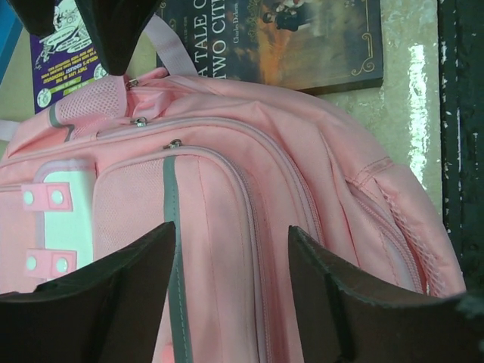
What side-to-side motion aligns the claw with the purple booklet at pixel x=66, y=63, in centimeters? From here, 20.1 cm left.
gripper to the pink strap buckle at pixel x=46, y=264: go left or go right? Going by the photo, left.
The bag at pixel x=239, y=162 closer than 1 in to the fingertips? no
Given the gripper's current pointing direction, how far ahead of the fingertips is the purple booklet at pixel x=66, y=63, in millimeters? Close to 251 mm.
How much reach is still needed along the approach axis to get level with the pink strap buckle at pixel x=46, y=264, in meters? 0.036 m along the approach axis.
